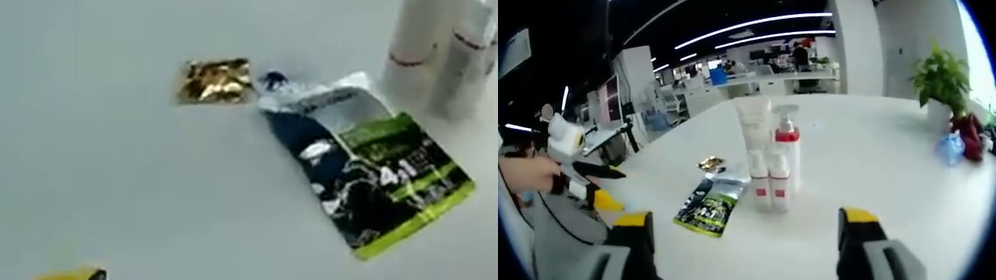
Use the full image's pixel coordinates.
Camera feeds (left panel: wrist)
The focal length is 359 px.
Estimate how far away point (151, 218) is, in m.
0.22
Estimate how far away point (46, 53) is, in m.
0.34
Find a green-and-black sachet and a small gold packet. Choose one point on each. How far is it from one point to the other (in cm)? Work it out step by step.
Green-and-black sachet: pixel (369, 163), depth: about 27.1 cm
Small gold packet: pixel (214, 80), depth: about 33.1 cm
Difference across the image: about 15.2 cm
Depth difference = 33.1 - 27.1 = 6.0 cm
Straight-line distance = sqrt(difference across the image^2 + depth difference^2) = sqrt(15.2^2 + 6.0^2) = 16.3 cm
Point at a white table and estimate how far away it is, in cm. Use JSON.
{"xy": [61, 111], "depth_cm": 28.0}
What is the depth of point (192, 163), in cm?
25.7
